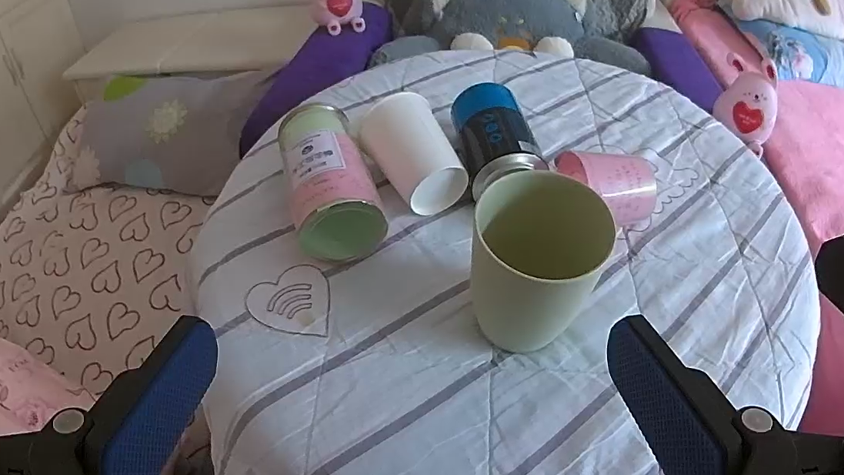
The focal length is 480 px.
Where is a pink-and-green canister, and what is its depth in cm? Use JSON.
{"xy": [326, 182], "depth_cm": 32.7}
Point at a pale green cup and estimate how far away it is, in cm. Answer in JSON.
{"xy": [539, 259], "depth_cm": 29.1}
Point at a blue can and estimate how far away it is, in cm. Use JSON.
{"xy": [492, 137], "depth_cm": 36.7}
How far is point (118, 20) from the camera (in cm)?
155.5
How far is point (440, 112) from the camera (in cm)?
48.9
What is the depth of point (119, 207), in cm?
102.9
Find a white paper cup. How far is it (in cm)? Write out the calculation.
Pixel: (415, 152)
Opposite edges: (377, 101), (456, 203)
Size in pixels = sqrt((456 - 377)^2 + (203 - 101)^2) = 129 px
Real size: about 10.7 cm
Depth = focal length * real size / size in pixels = 480 * 10.7 / 129 = 39.8 cm
